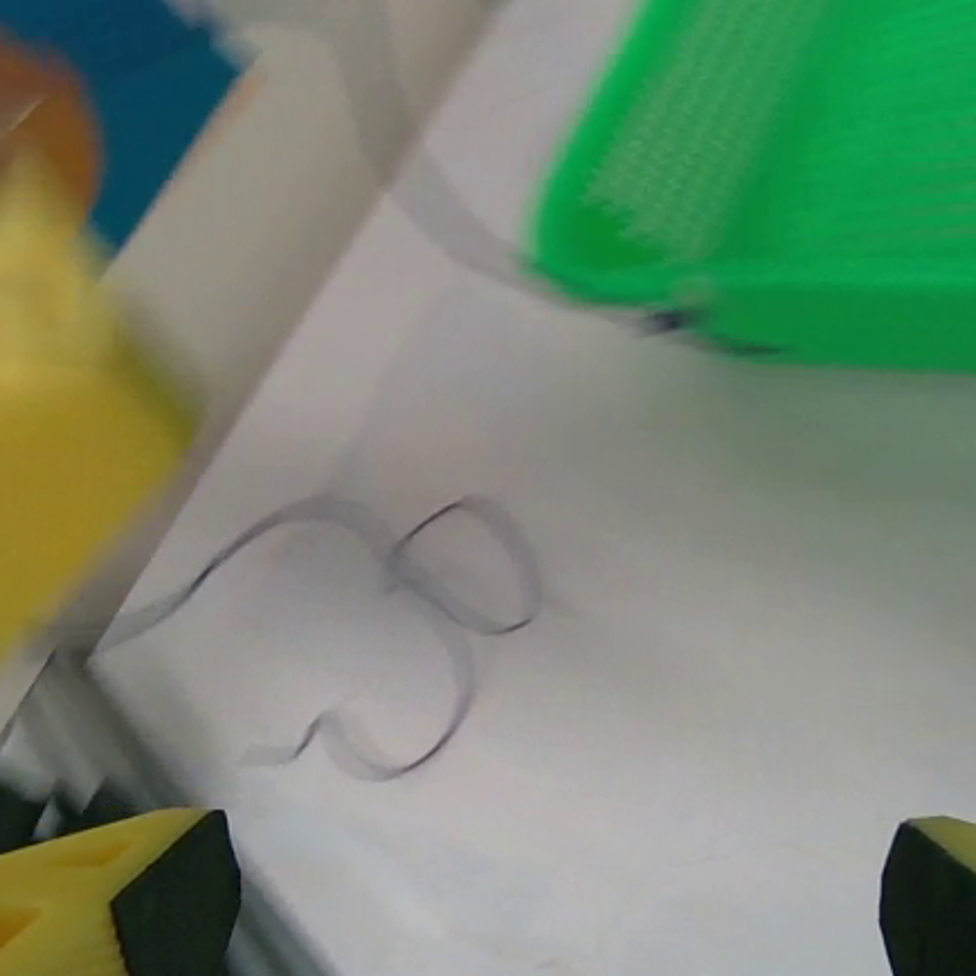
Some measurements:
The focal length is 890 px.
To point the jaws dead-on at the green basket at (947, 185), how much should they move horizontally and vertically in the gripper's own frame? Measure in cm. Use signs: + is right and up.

[+15.9, +4.1]

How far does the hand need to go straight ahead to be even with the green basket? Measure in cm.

31.7

